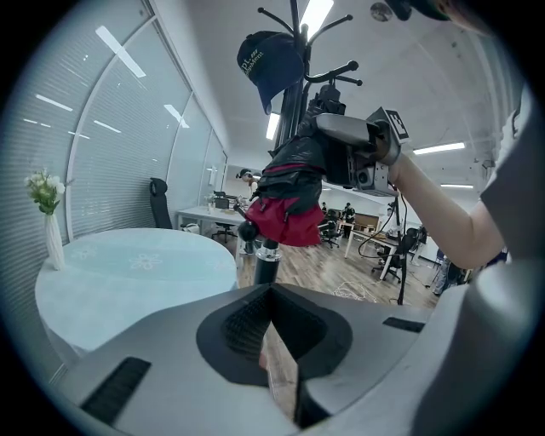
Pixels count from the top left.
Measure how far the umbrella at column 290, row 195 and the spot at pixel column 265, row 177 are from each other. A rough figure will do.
Approximately 4 cm.

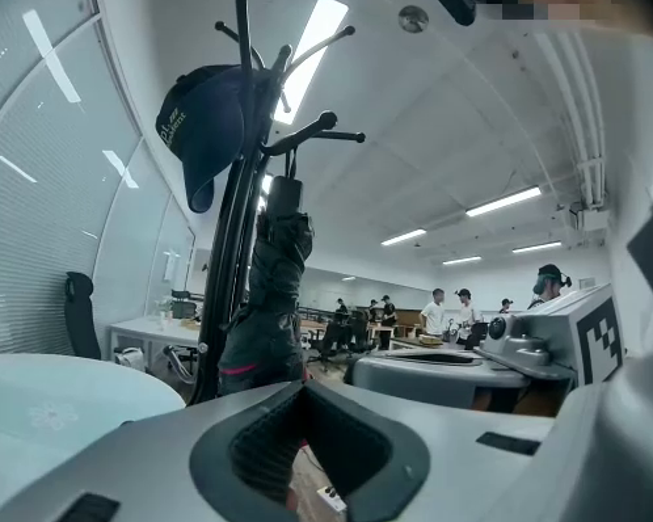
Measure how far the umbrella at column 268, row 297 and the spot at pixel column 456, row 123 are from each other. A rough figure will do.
Approximately 314 cm.

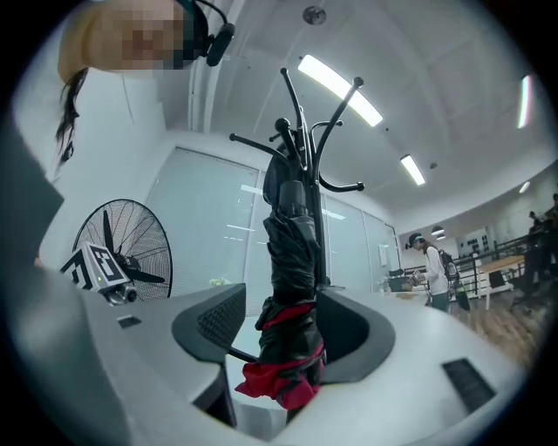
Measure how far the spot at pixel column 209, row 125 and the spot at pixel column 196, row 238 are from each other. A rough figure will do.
Approximately 142 cm.

